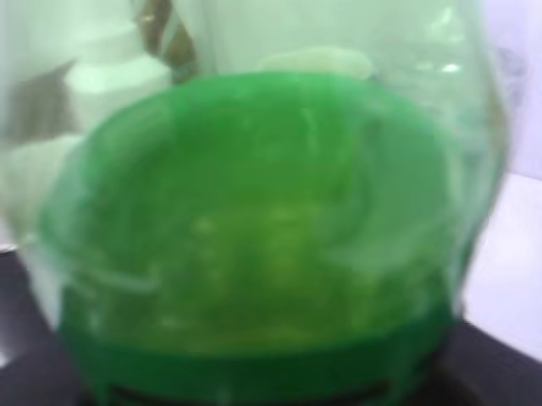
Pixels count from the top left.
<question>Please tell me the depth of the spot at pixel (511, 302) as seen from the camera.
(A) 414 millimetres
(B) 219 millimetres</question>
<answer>(B) 219 millimetres</answer>
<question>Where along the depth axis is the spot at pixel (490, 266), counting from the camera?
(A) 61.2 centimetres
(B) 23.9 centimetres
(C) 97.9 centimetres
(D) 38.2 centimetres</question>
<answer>(B) 23.9 centimetres</answer>
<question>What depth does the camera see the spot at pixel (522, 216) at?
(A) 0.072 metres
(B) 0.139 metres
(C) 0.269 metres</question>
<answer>(C) 0.269 metres</answer>
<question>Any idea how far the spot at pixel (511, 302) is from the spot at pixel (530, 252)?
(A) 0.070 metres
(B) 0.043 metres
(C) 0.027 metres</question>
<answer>(B) 0.043 metres</answer>
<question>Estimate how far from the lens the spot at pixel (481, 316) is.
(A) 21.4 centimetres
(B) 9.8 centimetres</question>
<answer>(A) 21.4 centimetres</answer>
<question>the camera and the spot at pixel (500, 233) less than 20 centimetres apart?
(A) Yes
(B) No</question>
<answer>(B) No</answer>
